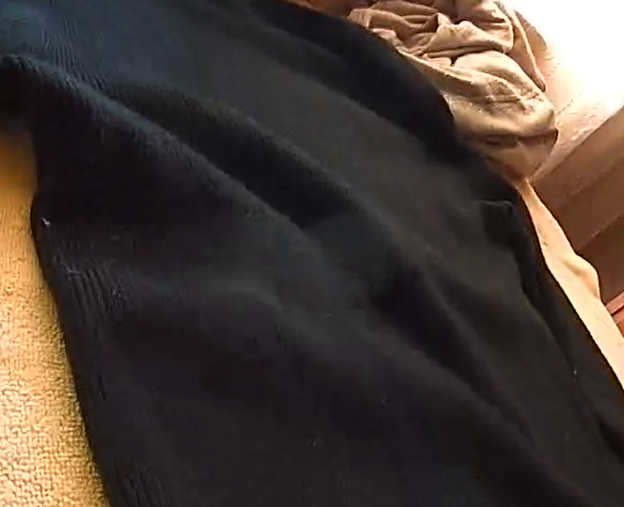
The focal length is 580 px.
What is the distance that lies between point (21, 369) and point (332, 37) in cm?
35.7

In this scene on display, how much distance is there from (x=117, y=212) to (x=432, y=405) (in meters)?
0.133

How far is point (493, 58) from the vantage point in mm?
538

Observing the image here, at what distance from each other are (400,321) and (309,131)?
0.130 m

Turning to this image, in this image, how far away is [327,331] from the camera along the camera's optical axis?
0.660 ft

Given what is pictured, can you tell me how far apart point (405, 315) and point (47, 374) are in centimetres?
15.5

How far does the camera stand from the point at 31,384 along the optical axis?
13.0cm

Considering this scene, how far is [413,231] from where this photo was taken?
0.316m

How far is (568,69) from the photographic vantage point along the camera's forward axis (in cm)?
72.2

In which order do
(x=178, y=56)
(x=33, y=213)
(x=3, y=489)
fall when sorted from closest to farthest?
(x=3, y=489) → (x=33, y=213) → (x=178, y=56)

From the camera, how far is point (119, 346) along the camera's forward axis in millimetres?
148

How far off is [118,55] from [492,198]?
1.044 feet

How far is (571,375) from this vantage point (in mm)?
356

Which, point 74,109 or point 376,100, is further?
point 376,100

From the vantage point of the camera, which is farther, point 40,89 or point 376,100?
point 376,100

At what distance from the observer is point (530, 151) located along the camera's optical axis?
1.745 feet

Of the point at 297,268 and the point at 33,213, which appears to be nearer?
the point at 33,213

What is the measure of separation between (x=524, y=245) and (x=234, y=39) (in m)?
0.253

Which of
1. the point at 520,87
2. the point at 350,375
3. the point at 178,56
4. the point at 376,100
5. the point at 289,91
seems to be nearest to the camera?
the point at 350,375

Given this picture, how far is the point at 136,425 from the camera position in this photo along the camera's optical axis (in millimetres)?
136

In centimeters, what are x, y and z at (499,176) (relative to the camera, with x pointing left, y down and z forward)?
(-16.1, -7.2, 48.5)

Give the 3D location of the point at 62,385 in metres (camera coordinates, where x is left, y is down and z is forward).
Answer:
(0.064, 0.032, 0.136)

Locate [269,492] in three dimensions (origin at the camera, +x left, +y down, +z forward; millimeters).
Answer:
(11, 65, 148)
